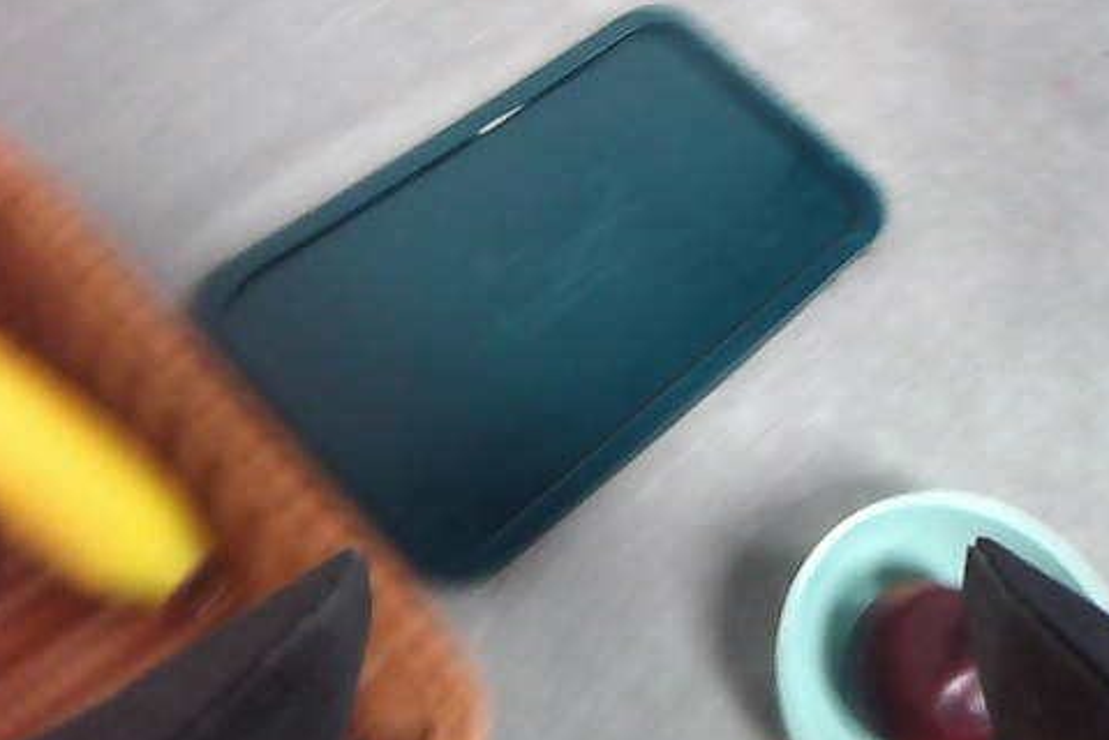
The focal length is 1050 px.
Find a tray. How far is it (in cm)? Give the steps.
Pixel: (539, 290)
Edge pixels: (435, 136), (678, 418)
Apparent size = sqrt((678 - 435)**2 + (418 - 136)**2) = 372 px
True size ~ 16.5 cm
Depth = focal length * true size / apparent size = 1050 * 16.5 / 372 = 46.6 cm
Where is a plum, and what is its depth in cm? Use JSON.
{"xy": [934, 674], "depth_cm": 34.2}
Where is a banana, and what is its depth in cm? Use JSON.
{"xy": [54, 461], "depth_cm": 32.6}
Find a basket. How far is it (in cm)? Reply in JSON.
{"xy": [54, 528], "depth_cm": 32.2}
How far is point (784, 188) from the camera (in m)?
0.48
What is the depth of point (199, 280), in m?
0.41
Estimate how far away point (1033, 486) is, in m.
0.43
